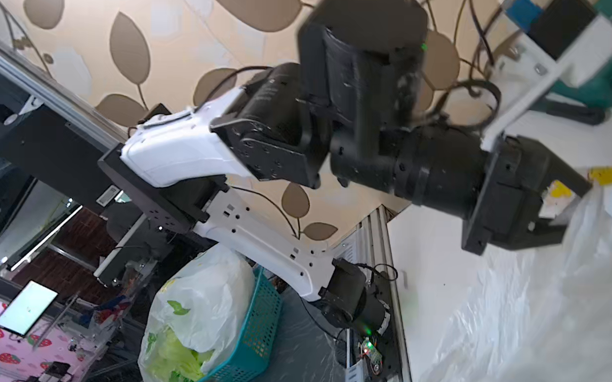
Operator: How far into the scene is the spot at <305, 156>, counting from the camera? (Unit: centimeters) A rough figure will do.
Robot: 25
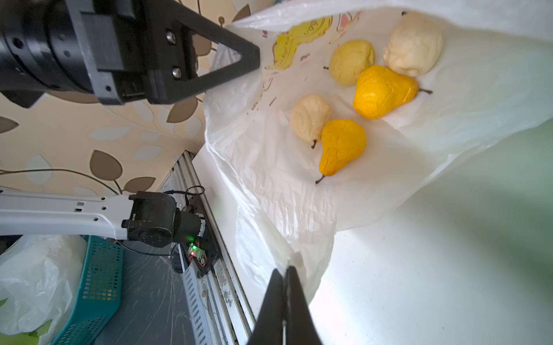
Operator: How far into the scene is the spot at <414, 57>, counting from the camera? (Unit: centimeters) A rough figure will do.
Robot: 24
